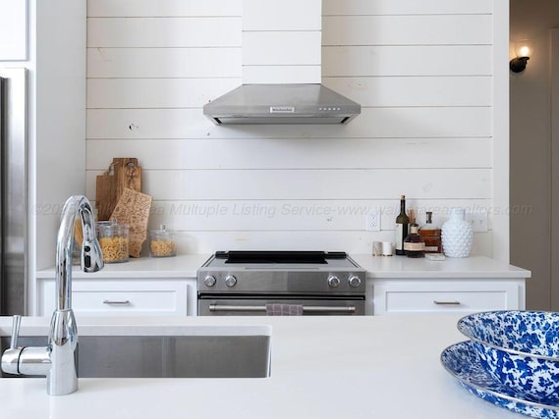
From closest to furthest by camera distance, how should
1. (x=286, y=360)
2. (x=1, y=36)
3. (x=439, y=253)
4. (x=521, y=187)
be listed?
(x=286, y=360) → (x=1, y=36) → (x=439, y=253) → (x=521, y=187)

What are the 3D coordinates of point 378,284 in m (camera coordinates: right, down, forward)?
(0.45, 0.34, 2.05)

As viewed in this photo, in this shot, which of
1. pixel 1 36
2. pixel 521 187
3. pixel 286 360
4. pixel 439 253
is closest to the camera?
pixel 286 360

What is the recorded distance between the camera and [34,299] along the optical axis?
2.01 metres

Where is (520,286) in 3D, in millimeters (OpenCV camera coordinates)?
(1075, 342, 2034)

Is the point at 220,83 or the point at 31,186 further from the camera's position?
the point at 220,83

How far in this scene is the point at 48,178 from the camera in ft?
7.02

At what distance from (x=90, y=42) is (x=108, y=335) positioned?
2105 millimetres

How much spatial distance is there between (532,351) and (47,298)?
1.93 meters

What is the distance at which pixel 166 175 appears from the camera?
264cm

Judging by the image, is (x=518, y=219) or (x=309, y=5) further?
(x=518, y=219)

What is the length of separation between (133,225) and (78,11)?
120 cm

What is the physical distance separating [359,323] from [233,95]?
1.46m

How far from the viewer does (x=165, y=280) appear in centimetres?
205

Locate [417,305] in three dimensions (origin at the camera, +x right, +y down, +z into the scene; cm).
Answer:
(62, 43, 204)

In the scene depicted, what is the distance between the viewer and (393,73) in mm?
2623

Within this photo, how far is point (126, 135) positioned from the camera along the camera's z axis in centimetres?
264

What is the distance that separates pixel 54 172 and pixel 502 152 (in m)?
2.39

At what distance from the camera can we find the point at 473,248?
261cm

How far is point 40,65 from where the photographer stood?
2.05 meters

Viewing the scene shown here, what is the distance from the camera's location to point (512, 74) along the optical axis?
3.48 metres

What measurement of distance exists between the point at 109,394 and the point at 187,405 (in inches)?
5.3
